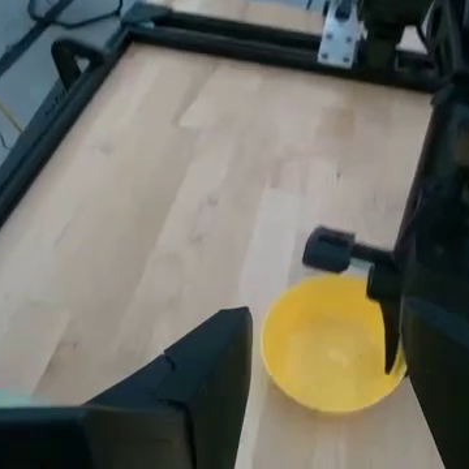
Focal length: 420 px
Q: Would the yellow bowl at (322, 326) have to move leftward in the picture to reach its centre?
A: Yes
Q: To turn away from the yellow bowl at (322, 326), should the wrist camera pan right or left?
A: Left
